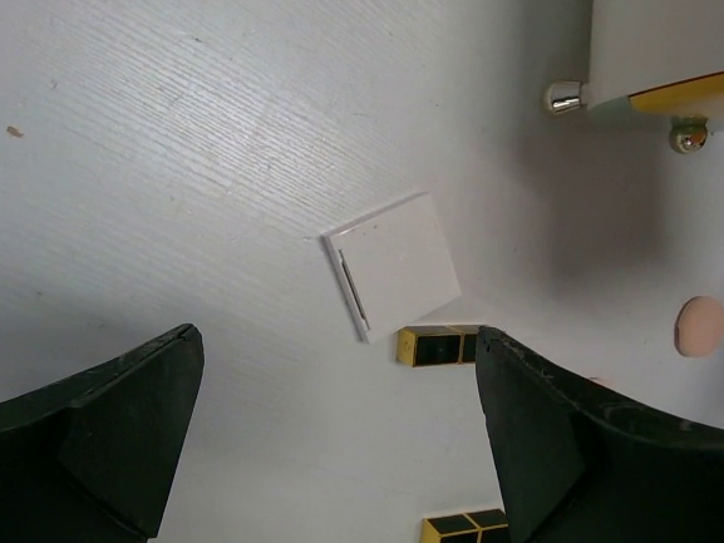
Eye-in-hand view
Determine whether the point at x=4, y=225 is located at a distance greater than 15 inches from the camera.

No.

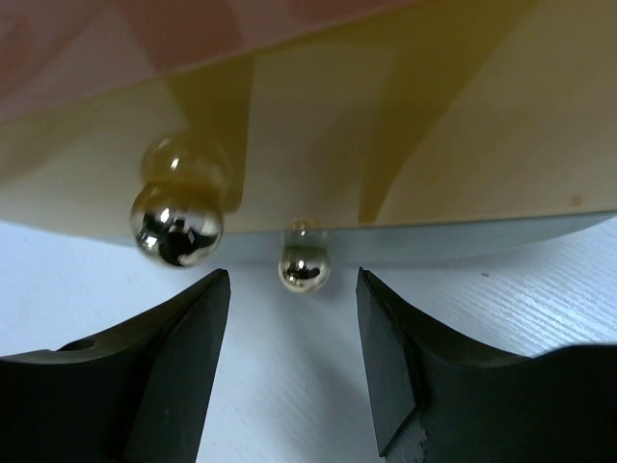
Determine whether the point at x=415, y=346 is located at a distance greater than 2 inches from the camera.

Yes.

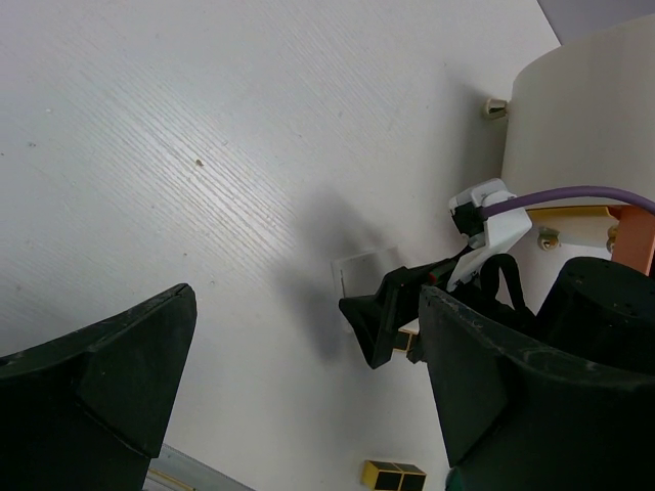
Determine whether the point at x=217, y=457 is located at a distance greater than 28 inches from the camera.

No.

